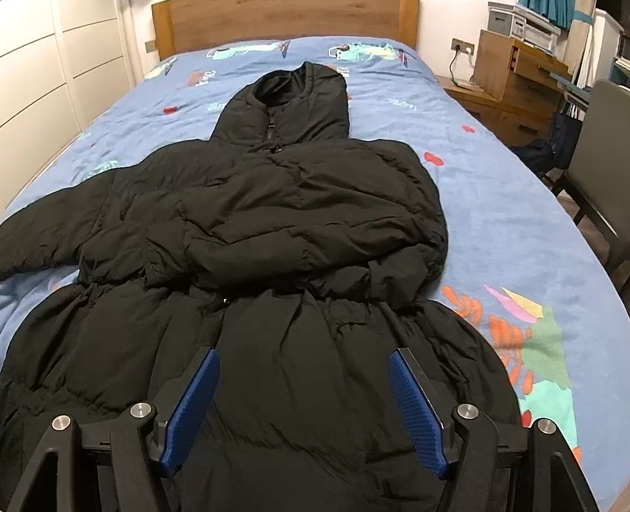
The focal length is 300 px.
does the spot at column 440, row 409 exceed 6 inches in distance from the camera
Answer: no
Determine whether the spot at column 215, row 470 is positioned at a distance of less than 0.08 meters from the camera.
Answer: no
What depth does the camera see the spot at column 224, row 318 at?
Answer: 251 millimeters
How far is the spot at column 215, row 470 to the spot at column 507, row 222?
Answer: 495 millimeters
